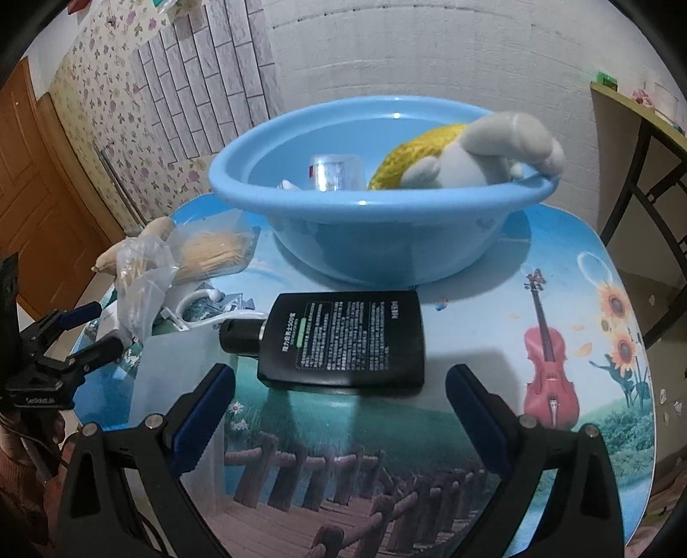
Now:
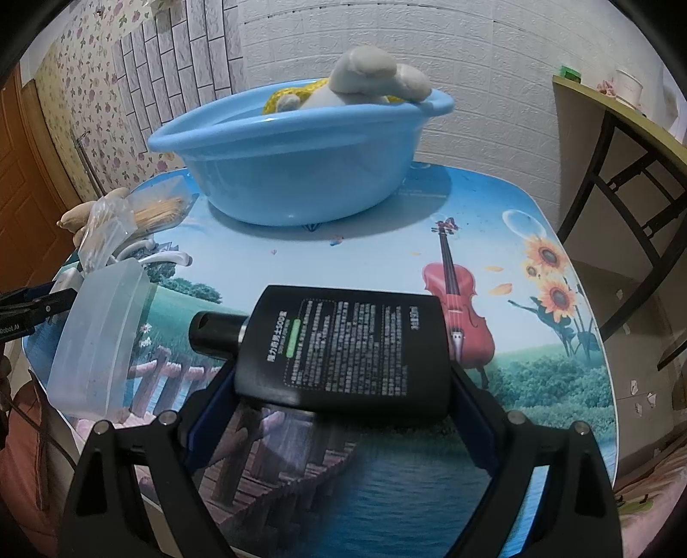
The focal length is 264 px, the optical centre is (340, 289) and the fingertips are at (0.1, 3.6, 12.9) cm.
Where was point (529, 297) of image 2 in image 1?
[603, 355]
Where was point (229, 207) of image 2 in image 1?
[315, 261]
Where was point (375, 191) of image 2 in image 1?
[478, 248]
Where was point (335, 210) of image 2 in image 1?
[440, 270]
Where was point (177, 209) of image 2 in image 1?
[240, 249]
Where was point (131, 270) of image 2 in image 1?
[207, 338]
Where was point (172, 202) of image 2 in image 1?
[233, 240]
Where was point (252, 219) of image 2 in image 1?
[342, 275]
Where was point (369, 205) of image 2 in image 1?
[471, 262]
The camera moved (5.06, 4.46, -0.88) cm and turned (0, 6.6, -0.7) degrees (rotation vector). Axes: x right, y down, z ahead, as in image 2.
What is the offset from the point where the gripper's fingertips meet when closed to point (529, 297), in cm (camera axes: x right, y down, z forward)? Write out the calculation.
Same point in image 1: (603, 355)
Lens distortion: too large to triangulate
Depth ≈ 14.4 cm
Right of the camera ≈ 12.6 cm
Down from the camera ≈ 0.5 cm
Offset = (right, down, depth) - fingertips = (12.6, 0.5, 14.4) - (0.1, 3.6, 12.9) = (12.5, -3.1, 1.5) cm
Between the fingers? no
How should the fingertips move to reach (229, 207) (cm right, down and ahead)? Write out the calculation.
Same point in image 1: (315, 261)
Lens distortion: too large to triangulate
Depth ≈ 17.7 cm
Right of the camera ≈ -8.3 cm
Down from the camera ≈ -6.1 cm
Offset = (right, down, depth) - fingertips = (-8.3, -6.1, 17.7) - (0.1, 3.6, 12.9) = (-8.4, -9.7, 4.8) cm
Between the fingers? no
